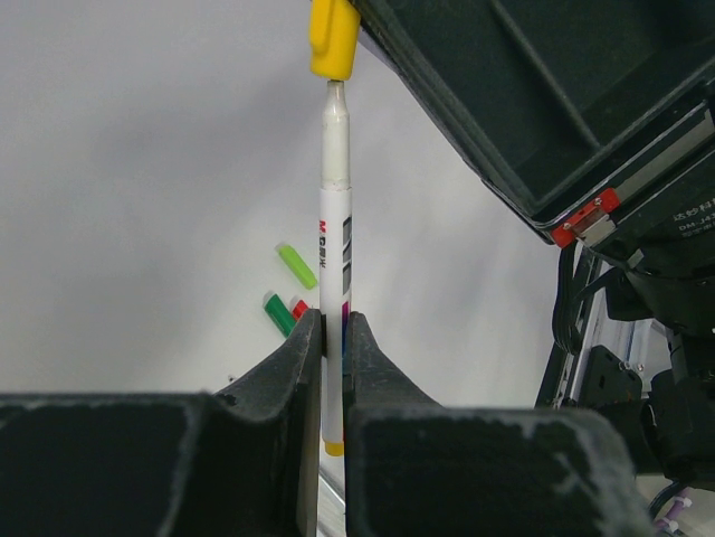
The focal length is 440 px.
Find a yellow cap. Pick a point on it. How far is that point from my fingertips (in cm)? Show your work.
Where the fingertips would meet: pixel (359, 326), depth: about 14.9 cm
Yellow cap: pixel (333, 17), depth: about 10.4 cm
Forward = object depth - fingertip depth = 10.4 - 14.9 = -4.5 cm
Right of the fingertips: about -0.7 cm
Down from the fingertips: about -8.0 cm
Total distance = sqrt(forward^2 + right^2 + down^2) = sqrt((-4.5)^2 + (-0.7)^2 + (-8.0)^2) = 9.2 cm
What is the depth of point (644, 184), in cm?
11.7
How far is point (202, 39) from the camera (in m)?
0.439
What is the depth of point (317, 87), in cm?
47.8
